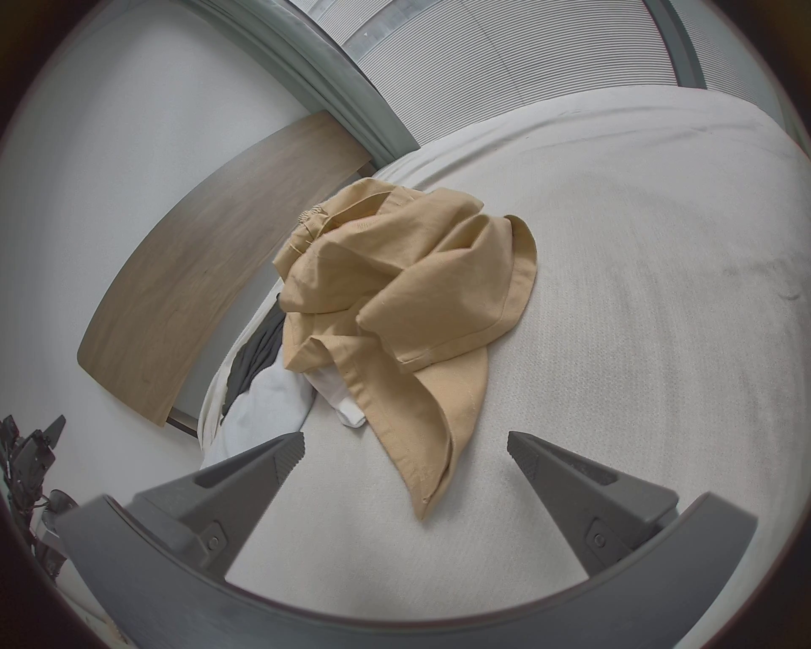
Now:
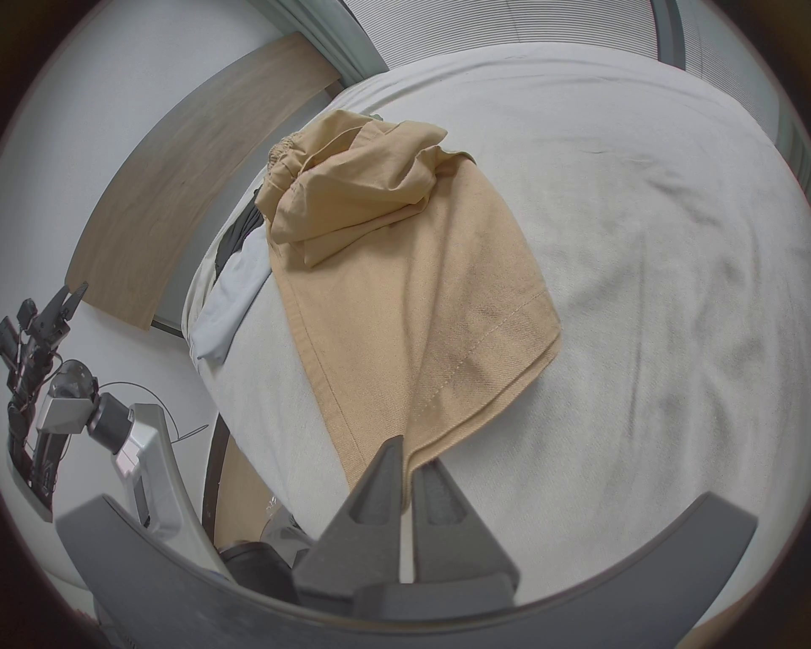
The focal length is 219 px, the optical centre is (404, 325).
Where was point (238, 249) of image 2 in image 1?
[247, 389]
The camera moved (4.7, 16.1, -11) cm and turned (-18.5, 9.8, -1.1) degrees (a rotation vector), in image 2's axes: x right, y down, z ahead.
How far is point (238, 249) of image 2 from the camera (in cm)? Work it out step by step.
In image 1: (247, 389)
Lens distortion: too large to triangulate
Depth ≈ 36.9 cm
